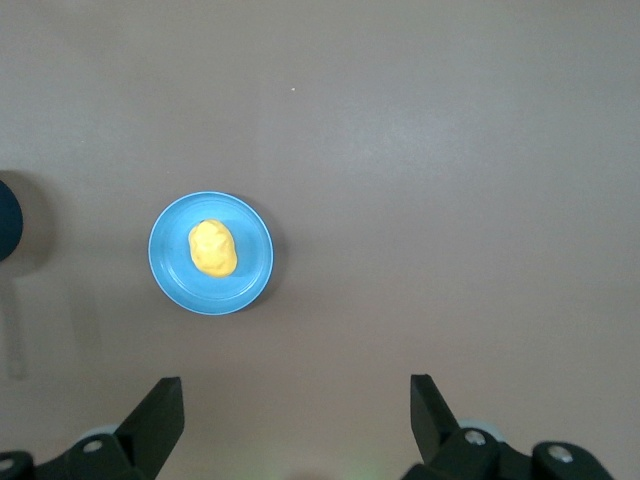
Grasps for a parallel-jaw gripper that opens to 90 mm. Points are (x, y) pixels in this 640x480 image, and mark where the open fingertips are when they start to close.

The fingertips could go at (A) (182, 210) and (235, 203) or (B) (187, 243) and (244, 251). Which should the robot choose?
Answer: B

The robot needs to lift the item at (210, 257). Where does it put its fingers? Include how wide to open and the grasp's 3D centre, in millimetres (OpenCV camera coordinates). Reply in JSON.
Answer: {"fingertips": [[188, 251], [242, 244]], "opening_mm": 85, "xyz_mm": [-166, 10, 601]}

